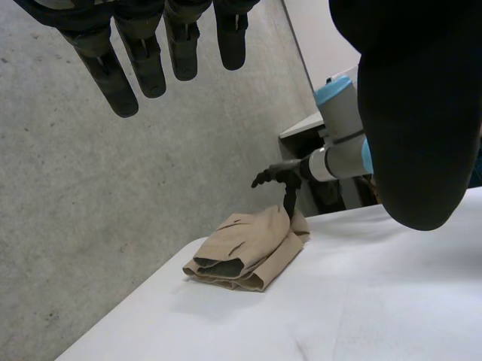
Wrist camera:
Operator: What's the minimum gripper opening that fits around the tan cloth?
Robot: 0.203 m
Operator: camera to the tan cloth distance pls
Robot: 0.552 m
